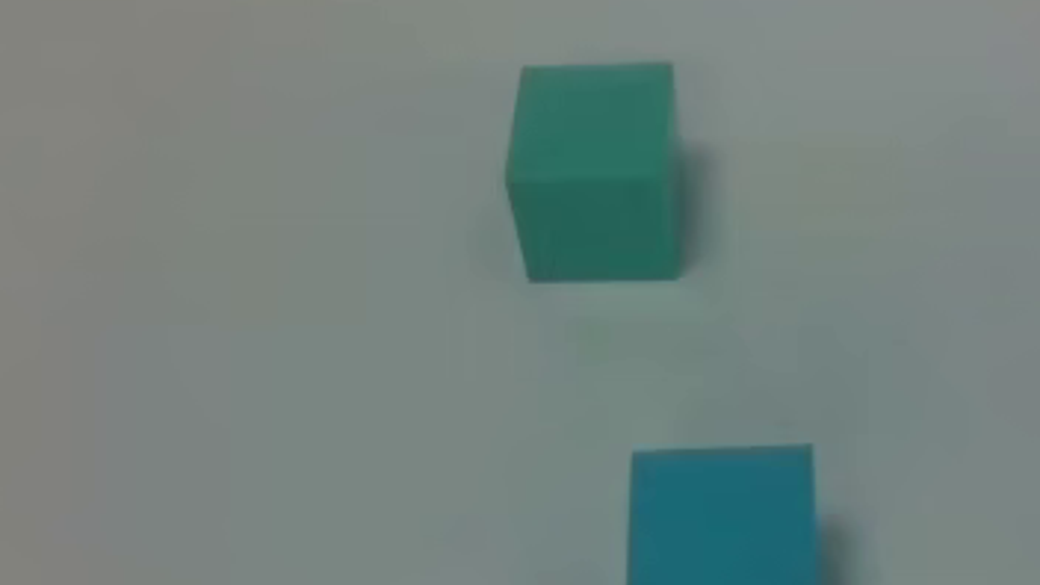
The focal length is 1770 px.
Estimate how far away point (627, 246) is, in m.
0.44
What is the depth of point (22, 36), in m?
0.53
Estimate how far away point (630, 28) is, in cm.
51.7
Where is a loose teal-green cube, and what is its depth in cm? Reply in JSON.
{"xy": [601, 172], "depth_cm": 42.3}
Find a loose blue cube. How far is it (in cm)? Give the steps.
Location: (725, 571)
Edges: (626, 576), (827, 569)
Size in pixels = √((827 − 626)² + (576 − 569)²) = 201 px
Real size ≈ 3.9 cm
Depth = focal length × real size ÷ size in pixels = 1770 × 3.9 ÷ 201 = 34.3 cm
